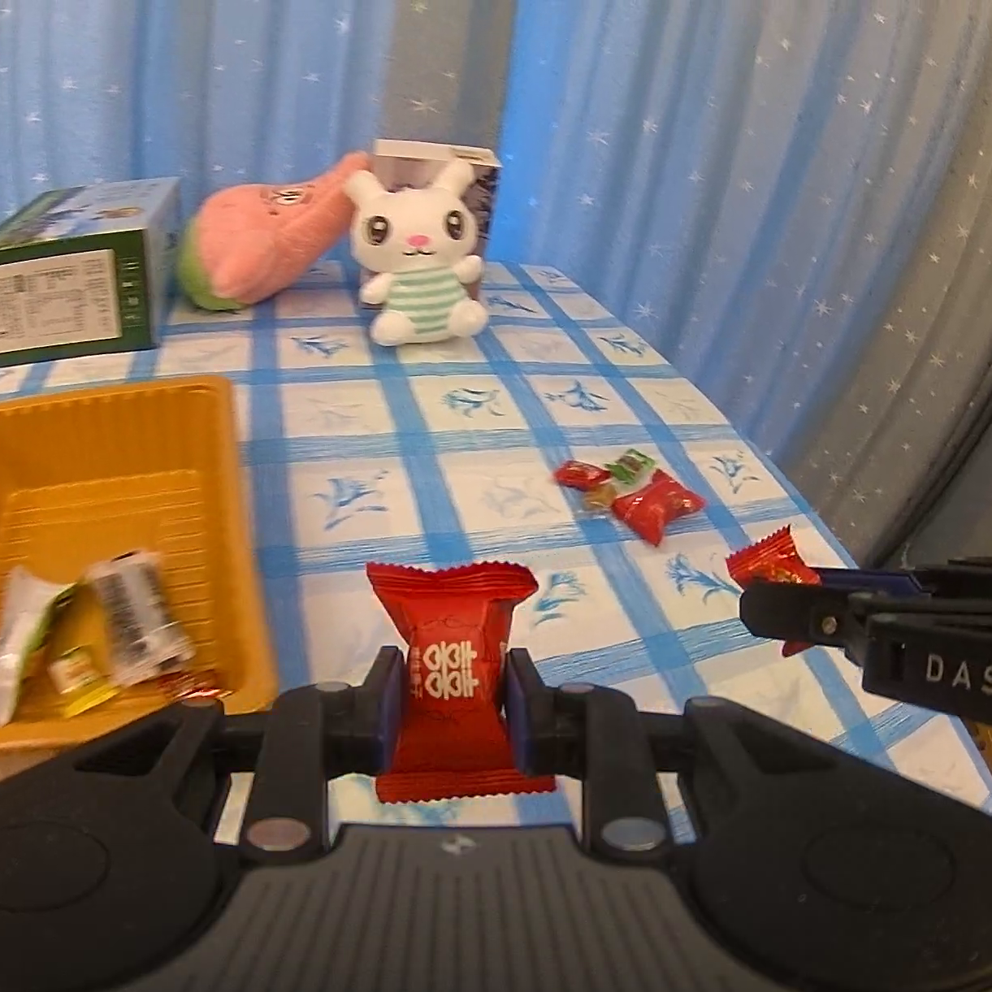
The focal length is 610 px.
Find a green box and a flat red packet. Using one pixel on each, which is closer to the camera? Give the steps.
Green box: pixel (67, 276), depth ≈ 45.2 cm
Flat red packet: pixel (451, 674), depth ≈ 13.6 cm
Depths: 13.6 < 45.2
Closer: flat red packet
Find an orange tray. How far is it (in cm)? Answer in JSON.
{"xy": [92, 422], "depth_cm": 37.4}
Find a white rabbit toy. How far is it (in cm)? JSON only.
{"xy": [413, 260], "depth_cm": 54.4}
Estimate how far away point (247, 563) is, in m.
0.290
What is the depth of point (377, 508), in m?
0.426
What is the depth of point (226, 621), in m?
0.299
